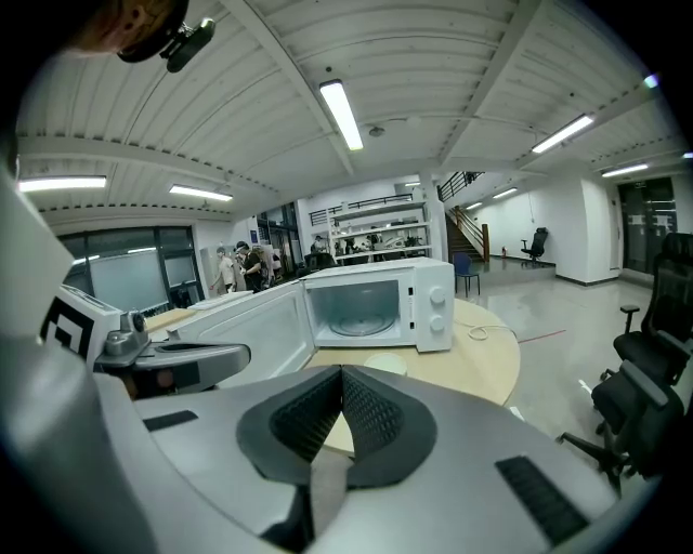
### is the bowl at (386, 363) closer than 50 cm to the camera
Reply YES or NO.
YES

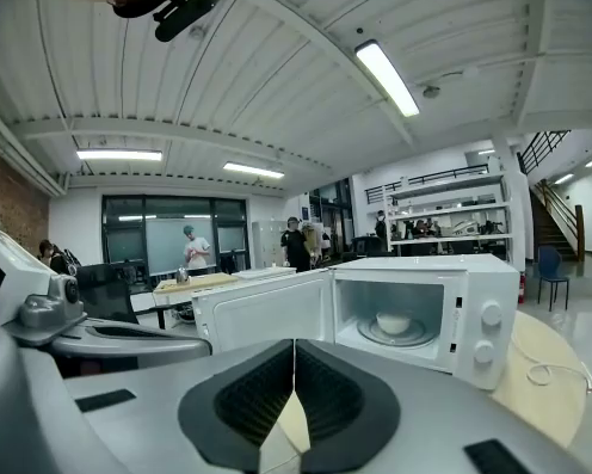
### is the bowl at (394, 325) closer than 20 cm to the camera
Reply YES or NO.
NO

